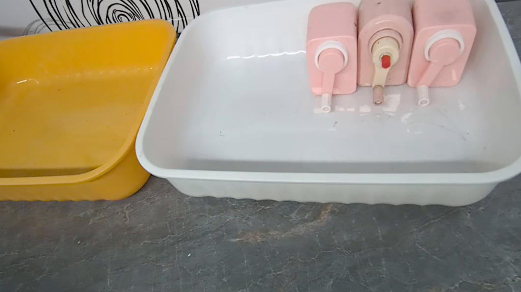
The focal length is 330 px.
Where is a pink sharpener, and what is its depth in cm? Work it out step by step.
Location: (444, 22)
Endpoints: (413, 44), (471, 48)
Span in pixels = √((471 - 413)² + (48 - 44)²) = 58 px
Physical span ≈ 5.6 cm
Distance = focal length · physical span / span in pixels = 330 · 5.6 / 58 = 31.9 cm
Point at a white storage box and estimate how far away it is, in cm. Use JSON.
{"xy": [237, 135], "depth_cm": 40.1}
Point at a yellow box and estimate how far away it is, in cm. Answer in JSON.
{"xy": [28, 131], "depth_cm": 49.1}
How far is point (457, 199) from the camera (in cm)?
27.5
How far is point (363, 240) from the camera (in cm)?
30.5
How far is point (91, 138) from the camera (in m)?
0.45
